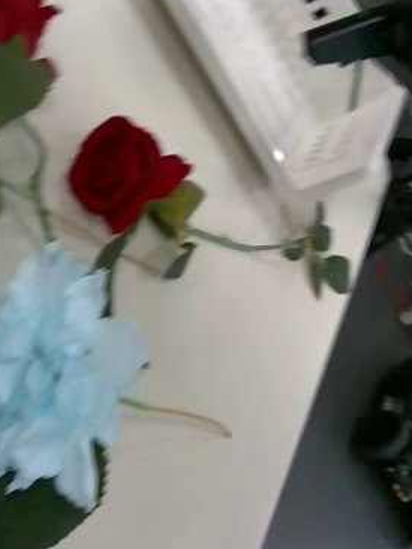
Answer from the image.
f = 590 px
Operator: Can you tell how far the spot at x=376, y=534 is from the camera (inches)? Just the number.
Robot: 86.6
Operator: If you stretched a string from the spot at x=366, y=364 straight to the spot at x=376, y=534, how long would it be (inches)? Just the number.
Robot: 24.4
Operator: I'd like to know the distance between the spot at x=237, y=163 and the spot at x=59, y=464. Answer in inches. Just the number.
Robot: 17.3
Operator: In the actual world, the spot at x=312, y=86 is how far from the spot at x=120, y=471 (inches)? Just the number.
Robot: 23.8
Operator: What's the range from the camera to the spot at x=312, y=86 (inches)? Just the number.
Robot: 32.5
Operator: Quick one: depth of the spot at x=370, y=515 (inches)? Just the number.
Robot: 86.9
